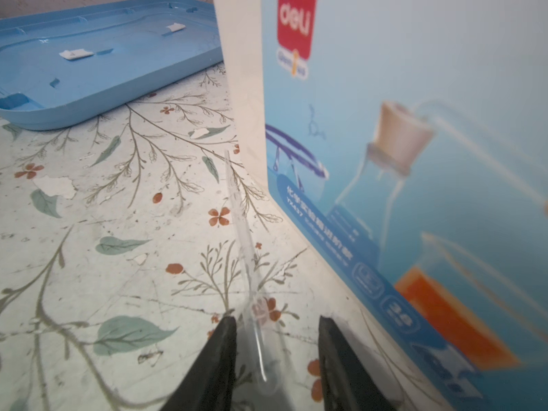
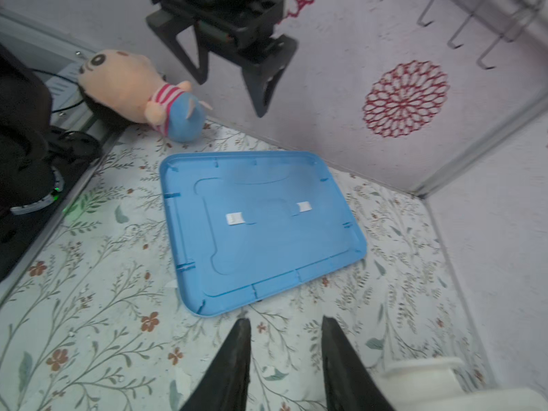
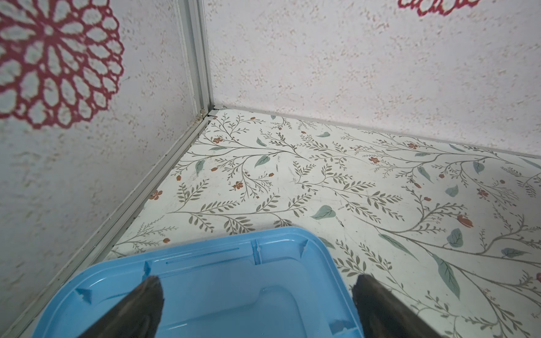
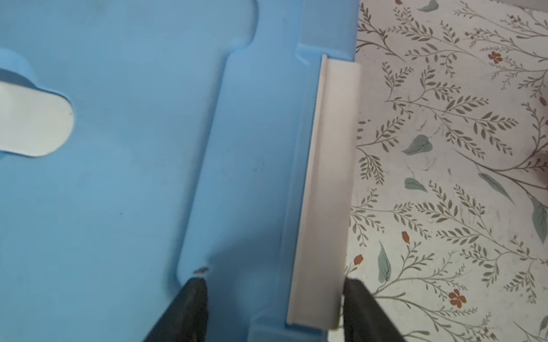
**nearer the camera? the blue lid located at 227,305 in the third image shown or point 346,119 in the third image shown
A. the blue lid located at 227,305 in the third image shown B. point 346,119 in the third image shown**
A

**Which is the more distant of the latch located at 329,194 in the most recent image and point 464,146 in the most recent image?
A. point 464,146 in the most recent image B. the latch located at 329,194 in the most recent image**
A

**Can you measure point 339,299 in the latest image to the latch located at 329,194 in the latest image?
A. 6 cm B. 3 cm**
B

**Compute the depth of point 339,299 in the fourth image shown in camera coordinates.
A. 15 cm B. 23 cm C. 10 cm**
C

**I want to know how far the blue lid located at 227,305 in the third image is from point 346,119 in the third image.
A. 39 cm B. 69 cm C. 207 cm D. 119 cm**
A

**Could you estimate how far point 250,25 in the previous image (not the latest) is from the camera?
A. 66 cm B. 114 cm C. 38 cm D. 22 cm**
C

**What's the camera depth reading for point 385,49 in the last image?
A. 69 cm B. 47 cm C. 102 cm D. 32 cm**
D

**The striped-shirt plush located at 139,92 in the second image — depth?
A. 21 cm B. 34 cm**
B

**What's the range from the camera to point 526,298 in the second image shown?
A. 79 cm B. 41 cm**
B

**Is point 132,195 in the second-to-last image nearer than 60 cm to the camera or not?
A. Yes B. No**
A

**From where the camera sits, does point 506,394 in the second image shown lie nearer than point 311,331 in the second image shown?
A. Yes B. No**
A

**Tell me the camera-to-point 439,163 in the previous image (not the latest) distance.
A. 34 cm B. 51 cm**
A

